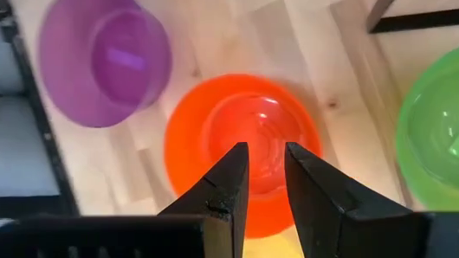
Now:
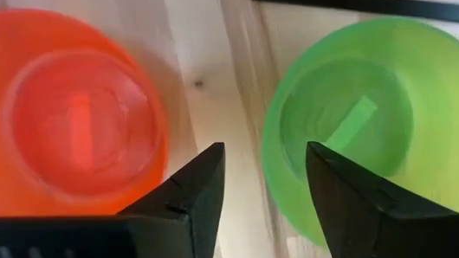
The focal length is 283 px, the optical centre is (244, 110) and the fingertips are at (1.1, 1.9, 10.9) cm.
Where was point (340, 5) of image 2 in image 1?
[451, 21]
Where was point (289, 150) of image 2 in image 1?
[420, 153]
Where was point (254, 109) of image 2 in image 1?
[381, 121]
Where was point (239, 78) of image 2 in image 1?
[365, 97]
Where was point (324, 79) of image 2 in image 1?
[444, 88]
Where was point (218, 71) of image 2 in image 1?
[347, 93]
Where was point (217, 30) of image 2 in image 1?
[343, 63]
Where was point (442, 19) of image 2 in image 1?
out of view
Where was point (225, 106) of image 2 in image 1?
[356, 121]
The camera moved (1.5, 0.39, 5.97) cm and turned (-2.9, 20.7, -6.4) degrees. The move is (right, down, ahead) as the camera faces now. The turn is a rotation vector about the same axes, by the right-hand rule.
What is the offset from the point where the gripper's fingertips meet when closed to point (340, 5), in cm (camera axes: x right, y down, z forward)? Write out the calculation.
Match in image 1: (451, 21)
Lens distortion: small
With the camera's turn undone = (451, 21) rotated by (2.9, -20.7, 6.4) degrees = (332, 36)
Shift in y = 36 - 5 = 31 px
Pixels from centre = 36 - 110 = -74 px
Depth = (focal length · move down - pixels from centre · move ahead) / shift = (283 · 0.39 - (-74) · 5.97) / 31 = (110.37 - (-441.78)) / 31 = 552.15 / 31 = 17.8 cm
Right of the camera = (x - centre x) · depth / focal length = (340 - 244) · 17.8 / 283 = 6.0 cm
Down from the camera = (y - centre y) · depth / focal length = (5 - 110) · 17.8 / 283 = -6.6 cm
From the fingertips = (right, down, depth) - fingertips = (6.0, -6.6, 17.8) - (1.1, 1.9, 10.9) = (4.9, -8.5, 6.9) cm
Between the fingers? no
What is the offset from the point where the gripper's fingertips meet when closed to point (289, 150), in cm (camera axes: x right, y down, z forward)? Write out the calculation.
Match in image 1: (420, 153)
Lens distortion: small
With the camera's turn undone = (420, 153) rotated by (2.9, -20.7, 6.4) degrees = (295, 145)
Shift in x = 295 - 289 = 6 px, too small to triangulate
Depth ≈ 17.7 cm
Right of the camera = (x - centre x) · depth / focal length = (289 - 244) · 17.7 / 283 = 2.8 cm
Down from the camera = (y - centre y) · depth / focal length = (150 - 110) · 17.7 / 283 = 2.5 cm
From the fingertips = (right, down, depth) - fingertips = (2.8, 2.5, 17.7) - (1.1, 1.9, 10.9) = (1.7, 0.6, 6.8) cm
Between the fingers? no
